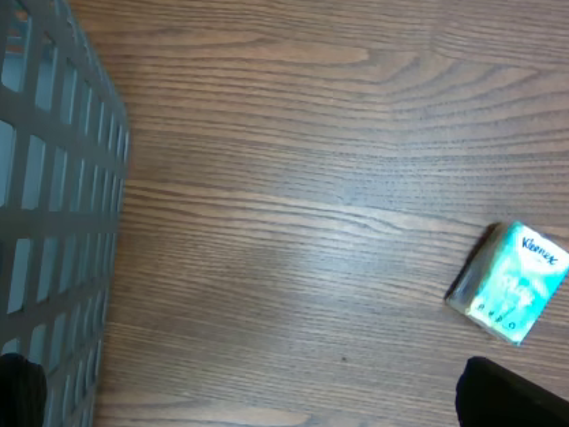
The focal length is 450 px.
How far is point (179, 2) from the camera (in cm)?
34.6
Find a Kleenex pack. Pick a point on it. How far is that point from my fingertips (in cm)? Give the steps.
Where the fingertips would meet: at (242, 375), depth ≈ 9.5 cm
Kleenex pack: at (513, 276), depth ≈ 30.5 cm
Forward = object depth − fingertip depth = 30.5 − 9.5 = 21.0 cm
Right of the fingertips ≈ 18.6 cm
Down from the fingertips ≈ 0.7 cm
Total distance = √(forward² + right² + down²) = √(21.0² + 18.6² + 0.7²) = 28.1 cm
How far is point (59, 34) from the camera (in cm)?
16.7
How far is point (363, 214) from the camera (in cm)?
33.8
